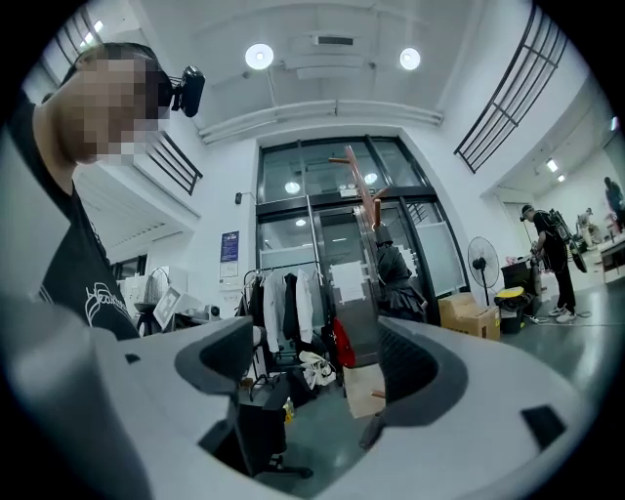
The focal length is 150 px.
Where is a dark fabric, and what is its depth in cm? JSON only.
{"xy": [291, 325], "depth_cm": 130.2}
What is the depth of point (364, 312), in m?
1.856
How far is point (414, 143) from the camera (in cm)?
240.1
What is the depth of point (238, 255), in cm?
185.3
